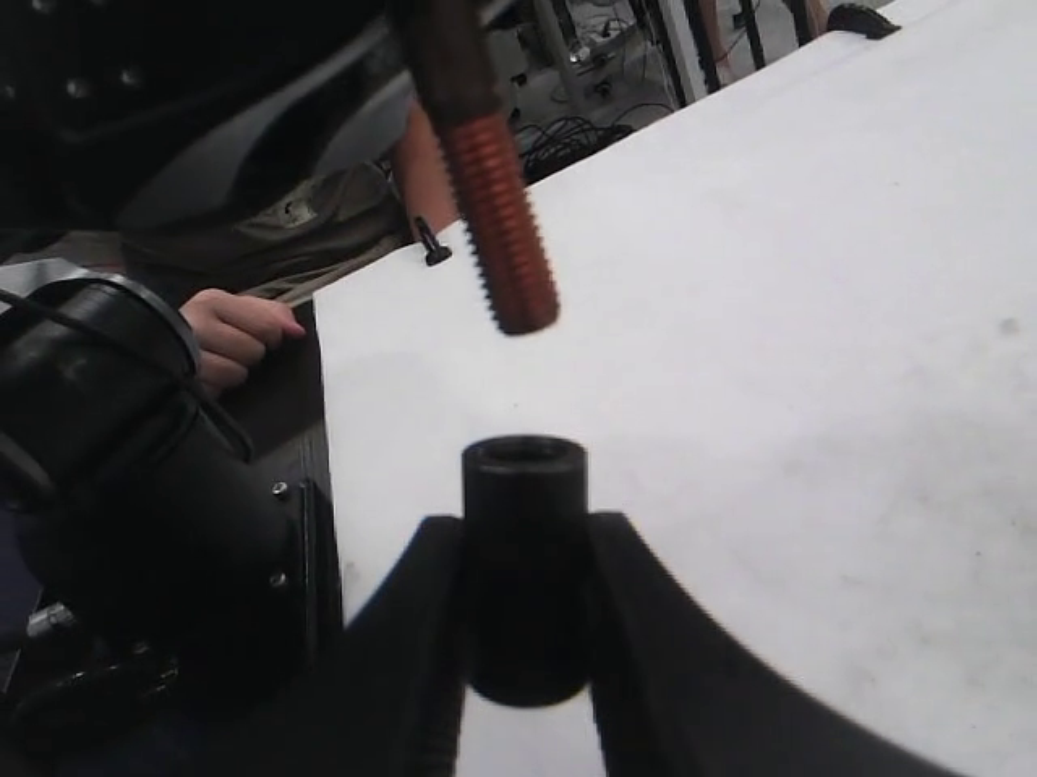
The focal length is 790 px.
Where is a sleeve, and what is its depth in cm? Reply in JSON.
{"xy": [522, 486], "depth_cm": 10.7}
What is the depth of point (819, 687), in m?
0.261
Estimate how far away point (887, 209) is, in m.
0.456
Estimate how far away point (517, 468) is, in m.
0.109
